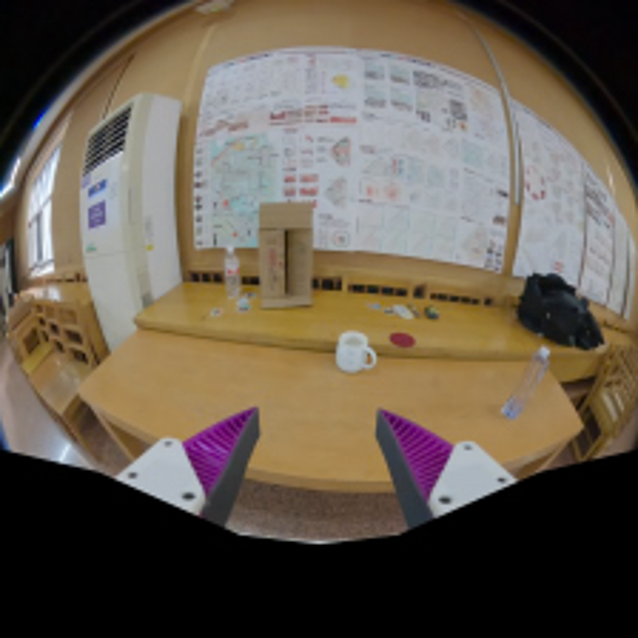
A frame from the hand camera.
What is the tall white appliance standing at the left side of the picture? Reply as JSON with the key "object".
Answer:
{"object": "air conditioner"}
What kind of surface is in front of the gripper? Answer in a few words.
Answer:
A light wooden table
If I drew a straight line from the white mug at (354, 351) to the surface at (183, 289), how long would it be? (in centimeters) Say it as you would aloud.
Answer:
ninety-eight centimetres
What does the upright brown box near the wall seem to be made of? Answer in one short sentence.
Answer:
It seems to be made of cardboard.
